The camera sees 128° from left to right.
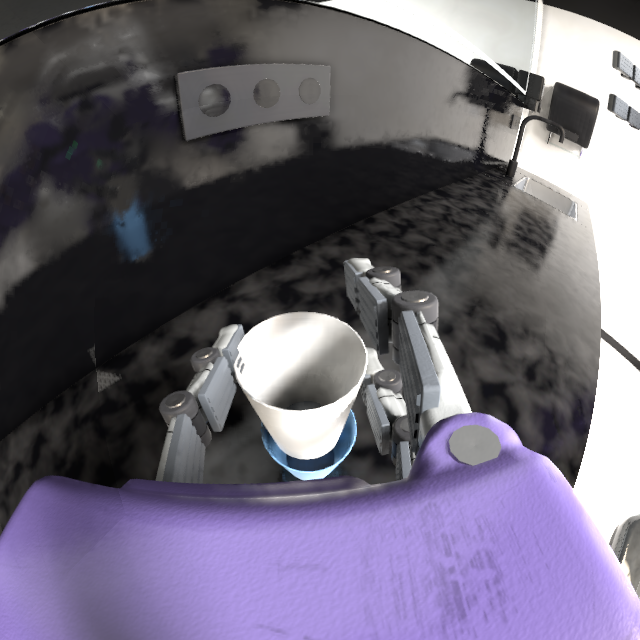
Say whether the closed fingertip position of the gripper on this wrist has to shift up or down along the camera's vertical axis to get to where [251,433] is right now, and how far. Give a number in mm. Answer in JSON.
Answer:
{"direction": "down", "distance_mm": 99}

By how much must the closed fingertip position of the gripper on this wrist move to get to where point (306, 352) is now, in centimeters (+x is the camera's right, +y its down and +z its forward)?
(0.3, 0.7, 3.9)

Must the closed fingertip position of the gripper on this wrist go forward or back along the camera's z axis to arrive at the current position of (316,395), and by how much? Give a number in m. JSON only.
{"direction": "forward", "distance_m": 0.060}

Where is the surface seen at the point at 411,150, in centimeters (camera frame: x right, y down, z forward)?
(20.8, -38.5, 55.1)

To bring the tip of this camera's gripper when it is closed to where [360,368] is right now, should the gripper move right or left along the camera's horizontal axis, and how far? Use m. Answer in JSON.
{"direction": "right", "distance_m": 0.033}

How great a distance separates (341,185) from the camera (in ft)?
1.537

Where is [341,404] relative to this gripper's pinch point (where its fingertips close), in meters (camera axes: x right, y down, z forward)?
(0.022, 0.024, -0.019)

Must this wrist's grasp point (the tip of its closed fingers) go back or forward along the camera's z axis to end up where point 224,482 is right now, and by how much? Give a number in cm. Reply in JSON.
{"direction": "forward", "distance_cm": 8.4}

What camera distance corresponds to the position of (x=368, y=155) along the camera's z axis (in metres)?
0.469

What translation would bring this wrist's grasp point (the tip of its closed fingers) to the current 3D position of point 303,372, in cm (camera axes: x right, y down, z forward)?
(0.1, 2.2, 4.9)

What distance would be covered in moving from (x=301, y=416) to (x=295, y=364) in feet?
0.231

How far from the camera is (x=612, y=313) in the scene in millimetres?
1344

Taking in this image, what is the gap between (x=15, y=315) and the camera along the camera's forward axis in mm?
188

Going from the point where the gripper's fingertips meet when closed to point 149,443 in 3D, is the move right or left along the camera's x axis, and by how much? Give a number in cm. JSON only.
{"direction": "left", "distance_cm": 16.9}

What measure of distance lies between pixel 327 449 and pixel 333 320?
0.085 metres

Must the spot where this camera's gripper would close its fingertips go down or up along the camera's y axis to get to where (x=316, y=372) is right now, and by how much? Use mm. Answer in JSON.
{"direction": "down", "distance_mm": 21}

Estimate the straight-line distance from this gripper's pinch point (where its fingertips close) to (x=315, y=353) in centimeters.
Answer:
4.0

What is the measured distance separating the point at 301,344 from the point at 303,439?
0.061 m

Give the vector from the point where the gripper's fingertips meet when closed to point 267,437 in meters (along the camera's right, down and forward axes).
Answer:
(-0.027, 0.073, 0.053)

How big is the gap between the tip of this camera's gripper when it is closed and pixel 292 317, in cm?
2.9
